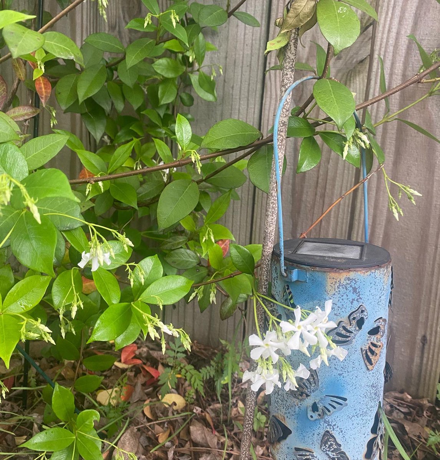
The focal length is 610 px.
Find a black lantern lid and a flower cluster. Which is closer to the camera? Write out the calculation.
Black lantern lid: pixel (332, 253), depth ≈ 67.4 cm
Flower cluster: pixel (288, 342), depth ≈ 55.8 cm
Depths: 55.8 < 67.4
Answer: flower cluster
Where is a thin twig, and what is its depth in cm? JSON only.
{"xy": [340, 199], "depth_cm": 73.8}
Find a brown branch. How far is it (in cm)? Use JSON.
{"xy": [171, 165], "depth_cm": 68.1}
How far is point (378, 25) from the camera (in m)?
0.82
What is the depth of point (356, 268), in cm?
62.5
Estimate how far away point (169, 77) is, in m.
0.85
